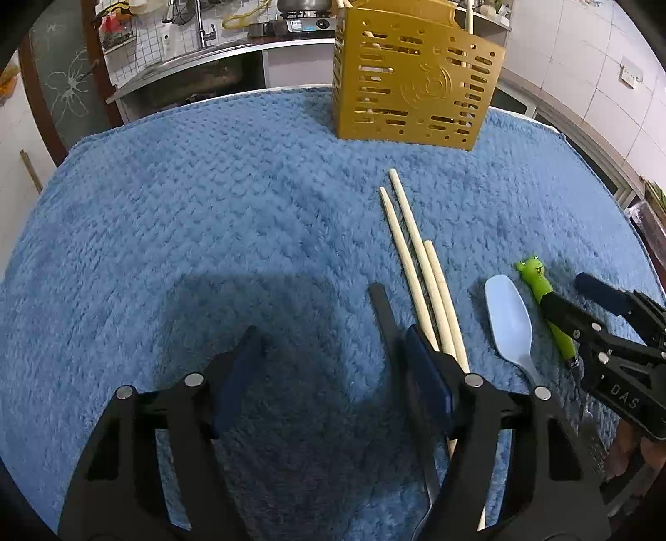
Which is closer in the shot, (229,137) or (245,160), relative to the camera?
(245,160)

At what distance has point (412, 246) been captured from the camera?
0.513 feet

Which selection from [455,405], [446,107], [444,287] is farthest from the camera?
[446,107]

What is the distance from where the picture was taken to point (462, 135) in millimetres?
221

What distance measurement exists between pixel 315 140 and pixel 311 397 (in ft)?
0.690

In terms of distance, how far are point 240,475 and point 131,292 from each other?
12.6cm

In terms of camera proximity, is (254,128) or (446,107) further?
(254,128)

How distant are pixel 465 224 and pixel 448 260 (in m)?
0.042

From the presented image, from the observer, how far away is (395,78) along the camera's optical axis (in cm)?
17.2

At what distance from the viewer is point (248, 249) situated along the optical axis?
0.150 m

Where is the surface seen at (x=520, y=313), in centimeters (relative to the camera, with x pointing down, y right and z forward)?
(2.8, 11.0, 12.0)

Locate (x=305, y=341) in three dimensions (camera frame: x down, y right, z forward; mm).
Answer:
(37, -13, 122)

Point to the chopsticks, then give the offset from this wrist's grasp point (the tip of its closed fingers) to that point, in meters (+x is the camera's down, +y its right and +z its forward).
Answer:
(426, 266), offset (-0.034, 0.055, 0.013)

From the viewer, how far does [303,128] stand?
0.233 metres

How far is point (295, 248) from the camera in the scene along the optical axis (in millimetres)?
152

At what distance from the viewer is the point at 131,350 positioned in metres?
0.109

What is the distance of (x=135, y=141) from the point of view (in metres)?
0.240

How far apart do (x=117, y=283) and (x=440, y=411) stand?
198mm
